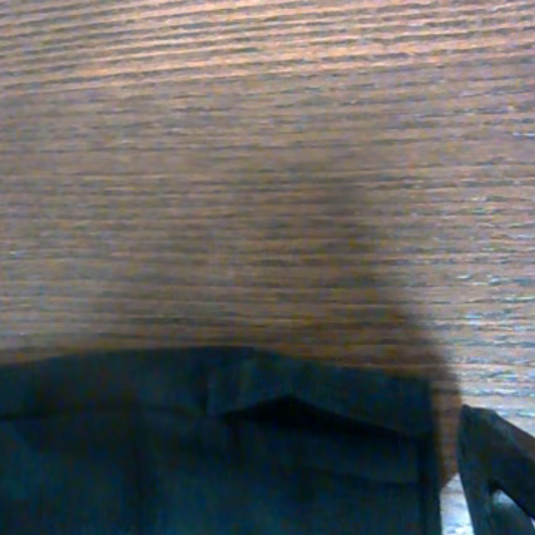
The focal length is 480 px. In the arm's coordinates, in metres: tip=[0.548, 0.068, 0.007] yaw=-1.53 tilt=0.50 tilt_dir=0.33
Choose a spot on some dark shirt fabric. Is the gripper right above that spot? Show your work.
Dark shirt fabric: at (208, 439)
Where the gripper would land: (208, 428)
Error right in the image ≈ 0.000 m
Error up in the image ≈ -0.002 m
Image right, in the arm's axes = (cos(yaw), sin(yaw)) = (cos(-1.53), sin(-1.53)) = (0.041, -0.999)
Image up, in the arm's axes = (-sin(yaw), cos(yaw)) = (0.999, 0.041)
Move = error right * image right + error up * image up = 0.000 * (0.041, -0.999) + (-0.002) * (0.999, 0.041) = (-0.002, 0.000) m
Goal = tip + move = (0.548, 0.068) + (-0.002, 0.000) = (0.546, 0.068) m
Distance to move = sqrt((-0.002)^2 + 0.000^2) = 0.002 m
Lined up (within 0.02 m)? 0.002 < 0.02, so yes
